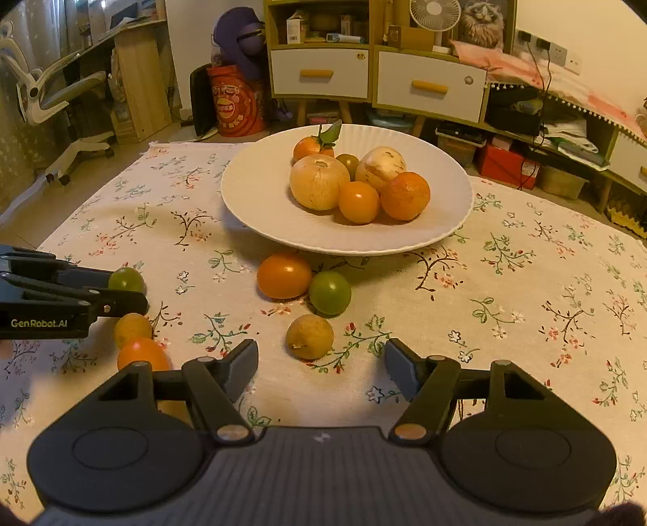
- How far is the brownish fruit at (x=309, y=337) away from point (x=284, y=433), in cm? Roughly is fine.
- Roughly 10 cm.
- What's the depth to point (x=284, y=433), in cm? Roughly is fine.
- Roughly 6 cm.
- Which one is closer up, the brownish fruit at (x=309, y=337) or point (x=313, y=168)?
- The brownish fruit at (x=309, y=337).
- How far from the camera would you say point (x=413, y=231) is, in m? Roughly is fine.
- Roughly 0.20 m.
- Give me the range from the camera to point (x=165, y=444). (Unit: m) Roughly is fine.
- Roughly 0.05 m.
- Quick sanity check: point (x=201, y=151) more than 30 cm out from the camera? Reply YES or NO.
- YES.
